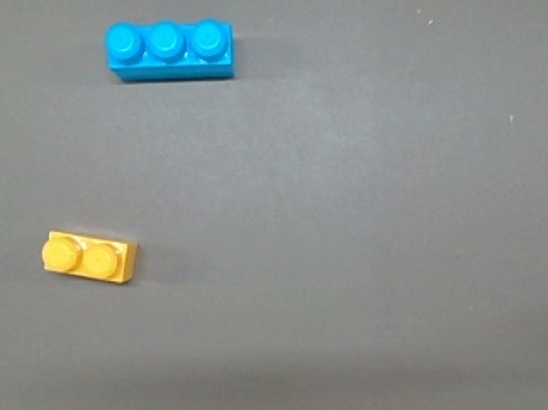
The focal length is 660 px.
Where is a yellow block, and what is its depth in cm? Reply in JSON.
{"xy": [82, 256], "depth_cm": 50.6}
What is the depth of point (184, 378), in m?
0.555
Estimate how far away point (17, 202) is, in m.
0.546
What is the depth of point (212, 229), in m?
0.545
